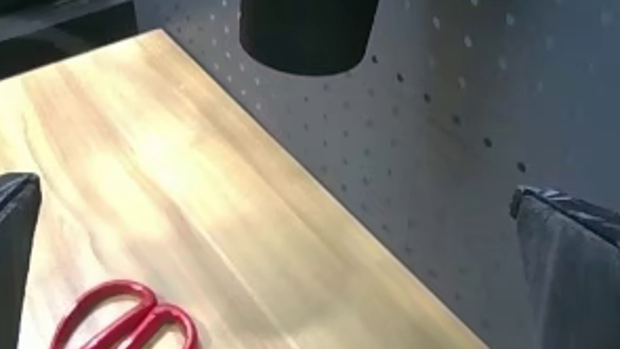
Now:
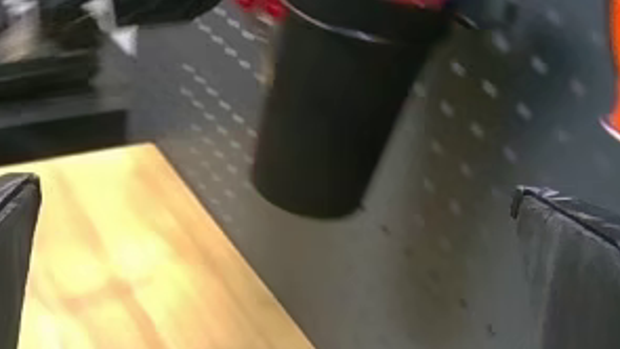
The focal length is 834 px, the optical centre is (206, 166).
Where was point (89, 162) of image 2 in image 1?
[100, 60]
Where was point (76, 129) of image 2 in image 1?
[88, 28]
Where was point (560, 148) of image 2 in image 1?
out of view
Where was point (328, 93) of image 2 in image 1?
out of view
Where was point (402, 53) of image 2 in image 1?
out of view
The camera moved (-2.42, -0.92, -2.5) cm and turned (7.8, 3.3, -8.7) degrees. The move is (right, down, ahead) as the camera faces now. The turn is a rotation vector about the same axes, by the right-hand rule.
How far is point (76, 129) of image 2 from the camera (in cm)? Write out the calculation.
Match in image 1: (88, 28)
Lens distortion: small
With the camera's turn undone = (88, 28) rotated by (-7.8, -3.3, 8.7) degrees = (54, 122)
Shift in x = 54 − 76 = -22 px
Pixels from centre = 54 − 206 = -152 px
Depth = (focal length × move right − pixels from centre × move ahead) ÷ shift = (834 × (-2.42) − (-152) × (-2.5)) ÷ (-22) = (-2018.28 − 380) ÷ (-22) = -2398.28 ÷ (-22) = 109.0 cm
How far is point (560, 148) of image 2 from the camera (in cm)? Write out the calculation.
Match in image 1: out of view, so can't triangulate
Depth by eye ≈ 38.1 cm
